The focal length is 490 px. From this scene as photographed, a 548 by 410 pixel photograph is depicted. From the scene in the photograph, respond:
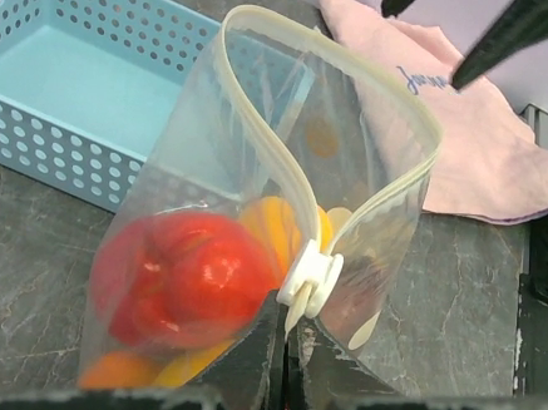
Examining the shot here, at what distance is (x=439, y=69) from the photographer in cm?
72.9

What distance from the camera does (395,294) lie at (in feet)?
1.44

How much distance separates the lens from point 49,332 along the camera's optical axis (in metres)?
0.33

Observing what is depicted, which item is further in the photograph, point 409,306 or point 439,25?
point 439,25

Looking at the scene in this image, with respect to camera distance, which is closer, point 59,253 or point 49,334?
point 49,334

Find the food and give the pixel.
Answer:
(187,280)

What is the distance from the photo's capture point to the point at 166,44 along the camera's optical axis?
0.51m

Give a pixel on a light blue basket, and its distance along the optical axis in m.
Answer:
(11, 73), 0.475 m

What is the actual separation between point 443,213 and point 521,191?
0.14 metres

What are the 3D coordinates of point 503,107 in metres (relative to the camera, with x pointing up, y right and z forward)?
(0.144, 0.338, 0.714)

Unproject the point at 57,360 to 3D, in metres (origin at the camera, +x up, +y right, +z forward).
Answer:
(-0.102, -0.141, 0.318)

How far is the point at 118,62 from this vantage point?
53.0 cm

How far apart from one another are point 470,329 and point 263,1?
0.54 metres

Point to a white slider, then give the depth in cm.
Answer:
[312,283], 12.2 cm

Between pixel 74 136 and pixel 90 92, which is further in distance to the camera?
pixel 90 92

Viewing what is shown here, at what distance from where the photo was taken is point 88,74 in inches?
19.93

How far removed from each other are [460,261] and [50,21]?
492 mm

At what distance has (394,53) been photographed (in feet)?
2.31

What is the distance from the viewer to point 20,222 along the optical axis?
37.7cm

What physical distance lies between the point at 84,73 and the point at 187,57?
4.09 inches
